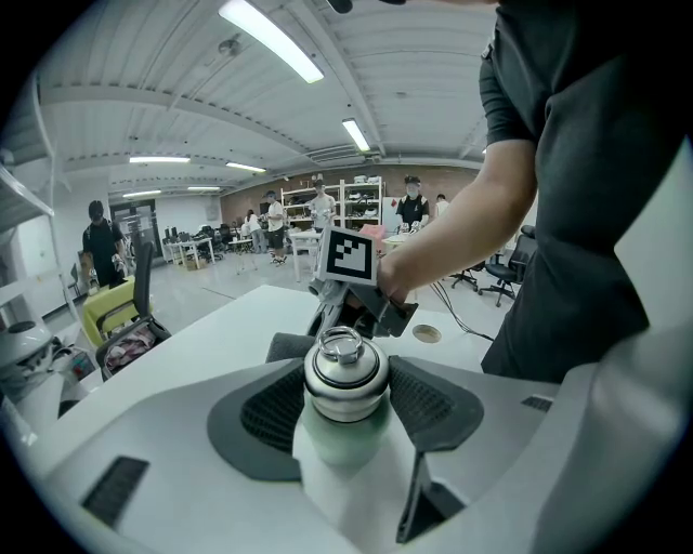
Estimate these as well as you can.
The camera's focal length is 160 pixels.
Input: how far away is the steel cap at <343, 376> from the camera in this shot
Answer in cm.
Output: about 9.5 centimetres
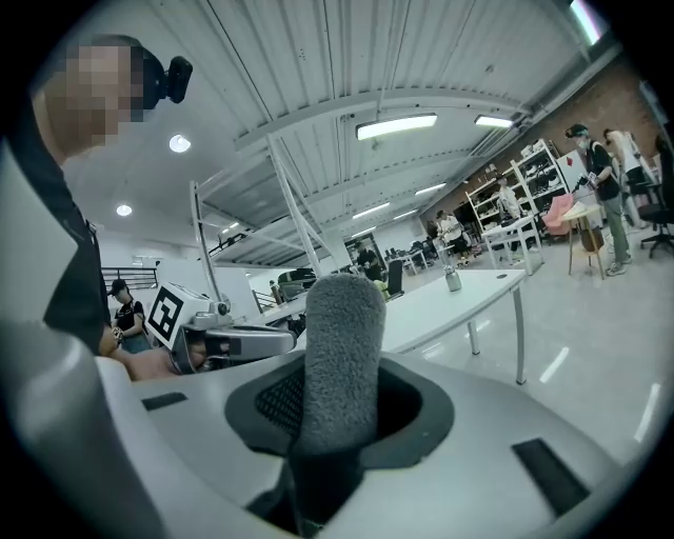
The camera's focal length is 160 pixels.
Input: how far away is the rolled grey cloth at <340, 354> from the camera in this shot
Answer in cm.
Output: about 7.2 centimetres
